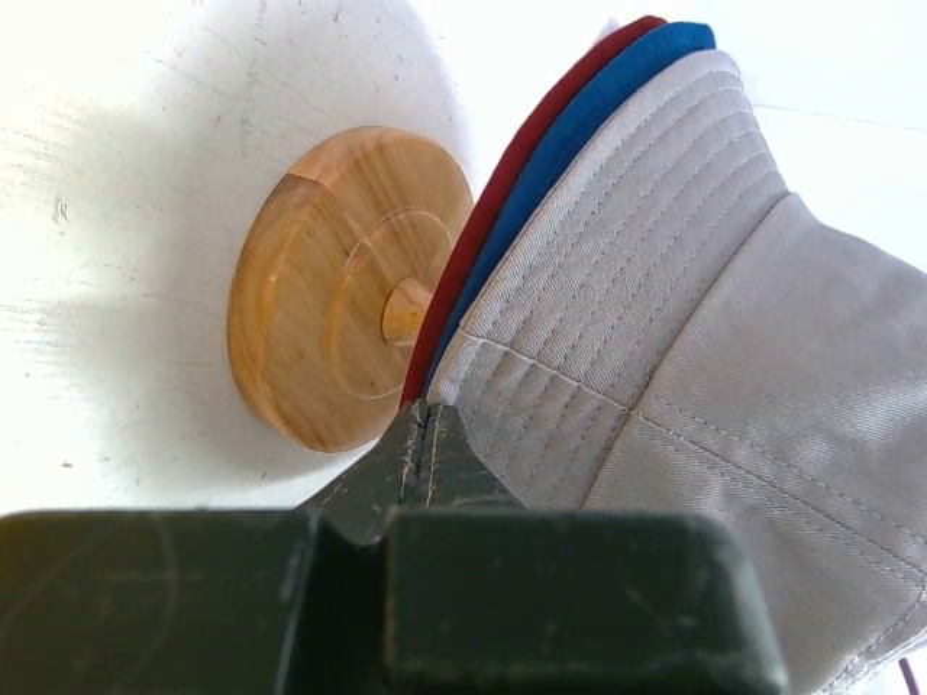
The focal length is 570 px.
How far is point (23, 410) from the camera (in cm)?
16.4
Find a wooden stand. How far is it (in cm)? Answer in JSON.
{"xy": [352, 238], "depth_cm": 22.9}
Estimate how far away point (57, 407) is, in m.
0.172
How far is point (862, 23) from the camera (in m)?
0.584
